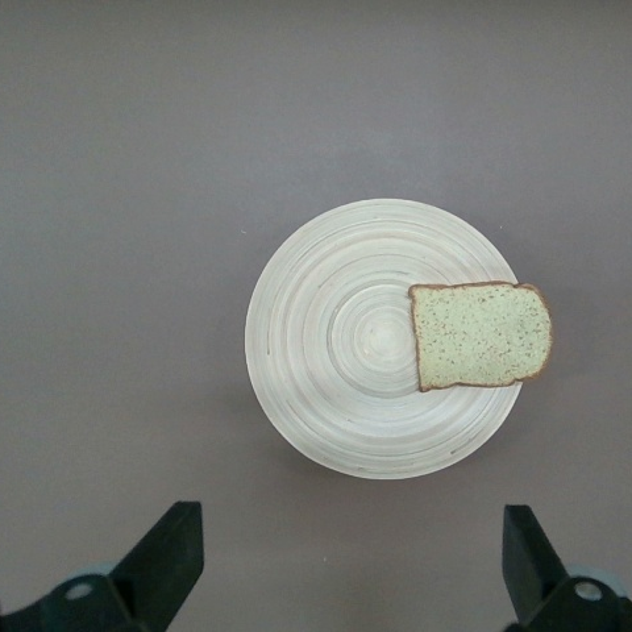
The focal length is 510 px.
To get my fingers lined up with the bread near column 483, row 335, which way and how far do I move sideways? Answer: right: 11 cm
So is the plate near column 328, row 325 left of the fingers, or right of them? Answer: left
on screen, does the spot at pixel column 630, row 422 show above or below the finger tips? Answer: above
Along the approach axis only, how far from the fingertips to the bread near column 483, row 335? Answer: 37 cm
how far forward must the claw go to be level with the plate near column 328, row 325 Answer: 40 cm
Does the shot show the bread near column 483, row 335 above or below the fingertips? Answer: above
